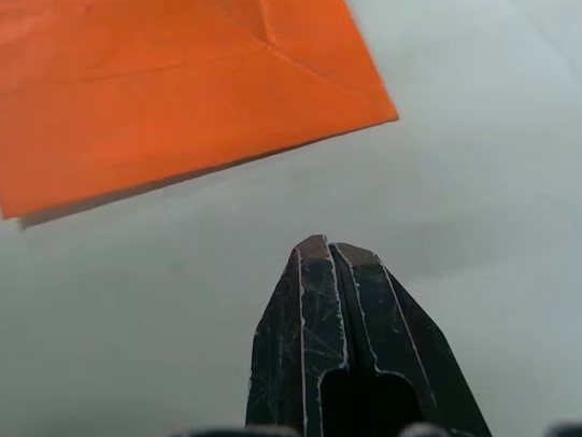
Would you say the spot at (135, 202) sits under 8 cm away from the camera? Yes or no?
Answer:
no
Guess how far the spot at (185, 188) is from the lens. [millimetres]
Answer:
Approximately 133 mm.
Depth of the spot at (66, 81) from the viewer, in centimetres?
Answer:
The depth is 14 cm.
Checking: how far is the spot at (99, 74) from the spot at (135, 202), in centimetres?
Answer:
roughly 5 cm
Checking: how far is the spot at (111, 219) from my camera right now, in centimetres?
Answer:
Maybe 13 cm.
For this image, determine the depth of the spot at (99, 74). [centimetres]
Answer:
Roughly 14 cm.
